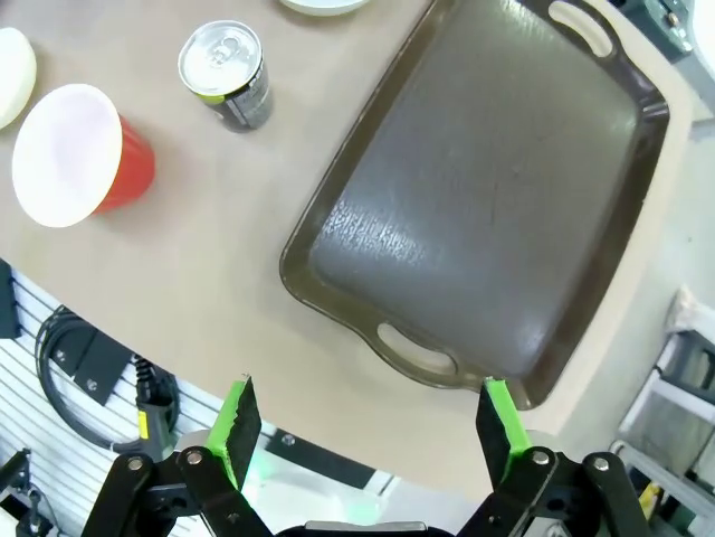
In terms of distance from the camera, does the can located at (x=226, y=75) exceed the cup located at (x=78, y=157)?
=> Yes
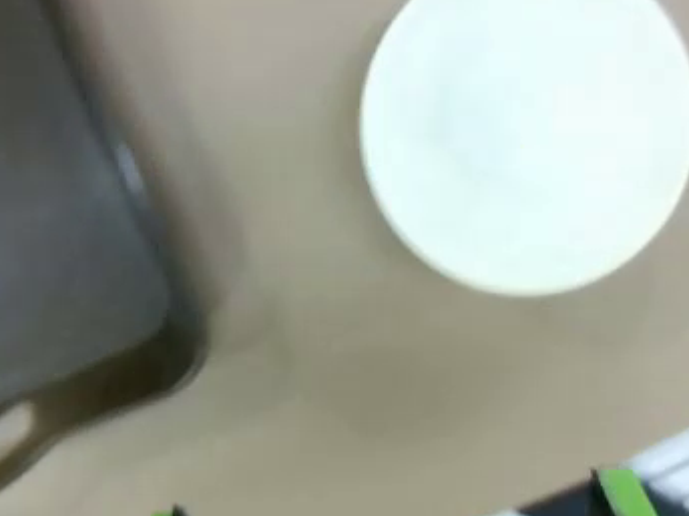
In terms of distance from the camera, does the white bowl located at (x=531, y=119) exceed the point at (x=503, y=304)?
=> No
